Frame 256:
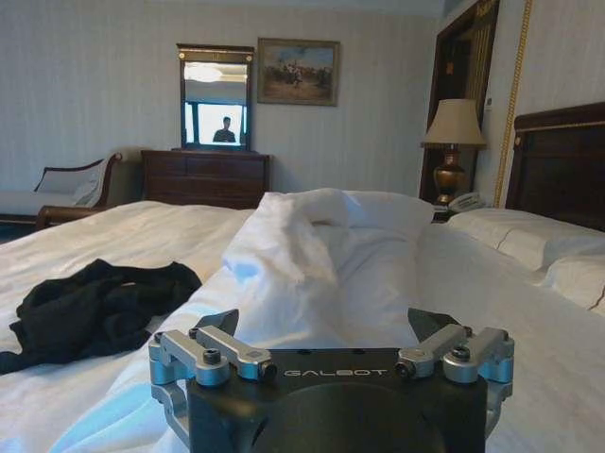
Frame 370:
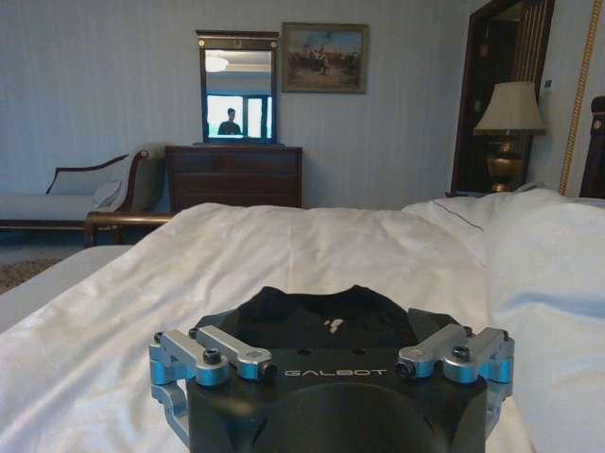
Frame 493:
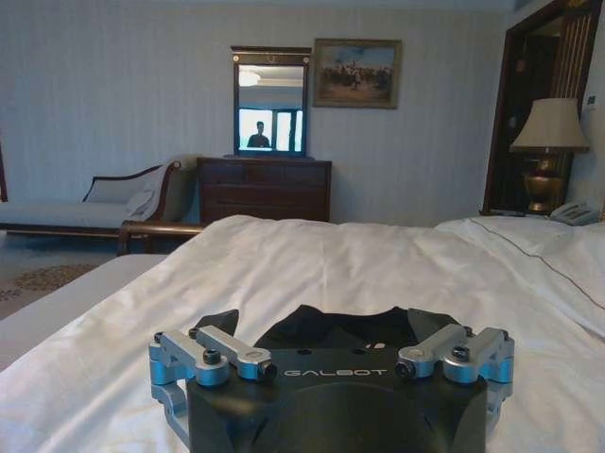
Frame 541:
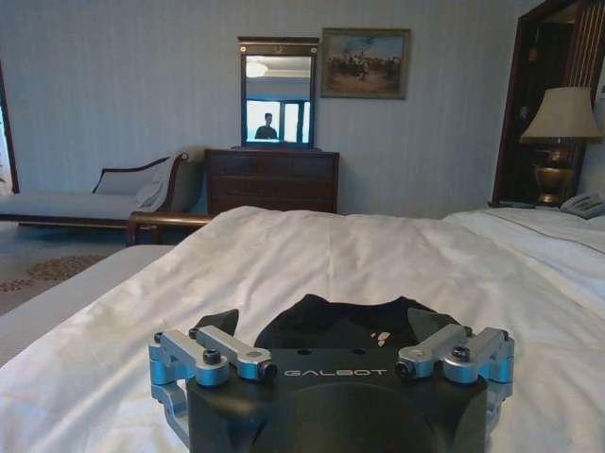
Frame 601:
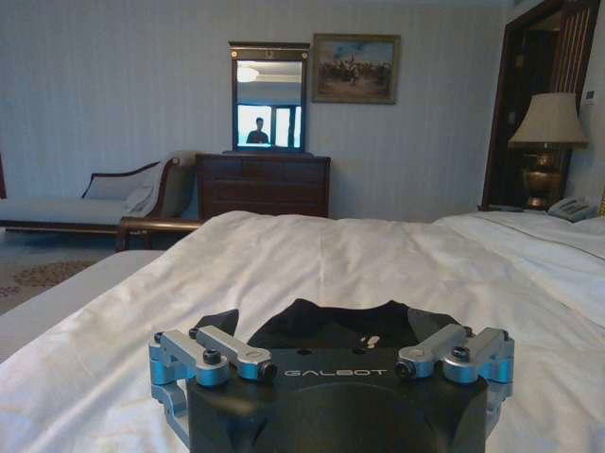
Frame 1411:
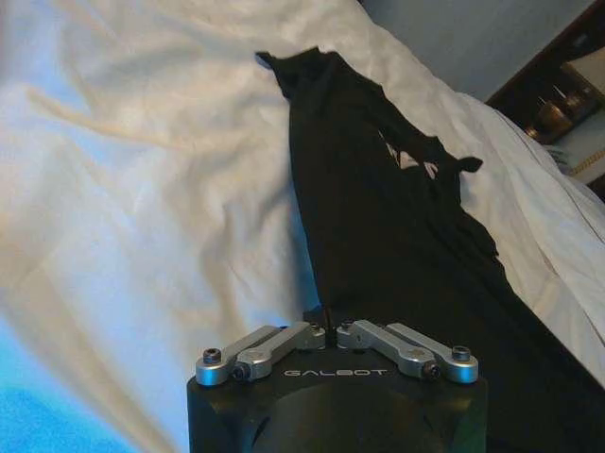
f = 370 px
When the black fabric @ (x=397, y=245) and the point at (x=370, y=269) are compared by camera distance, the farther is the black fabric @ (x=397, y=245).
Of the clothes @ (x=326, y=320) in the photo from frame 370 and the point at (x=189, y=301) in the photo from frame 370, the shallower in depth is the clothes @ (x=326, y=320) in the photo from frame 370.
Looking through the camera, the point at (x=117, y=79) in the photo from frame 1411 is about 0.33 m away.
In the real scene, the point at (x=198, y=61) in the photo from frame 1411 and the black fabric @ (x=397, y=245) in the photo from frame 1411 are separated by 0.32 m, point to point.
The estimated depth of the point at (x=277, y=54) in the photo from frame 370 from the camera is 3.39 m.
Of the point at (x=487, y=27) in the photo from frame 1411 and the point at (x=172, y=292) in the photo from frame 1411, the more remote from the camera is the point at (x=487, y=27) in the photo from frame 1411.
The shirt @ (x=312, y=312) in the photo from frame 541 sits 0.65 m from the camera.
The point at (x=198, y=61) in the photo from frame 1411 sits 0.43 m from the camera.
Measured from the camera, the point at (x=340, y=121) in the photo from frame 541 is 3.53 m away.
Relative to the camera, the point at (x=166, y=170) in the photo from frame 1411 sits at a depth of 0.30 m.
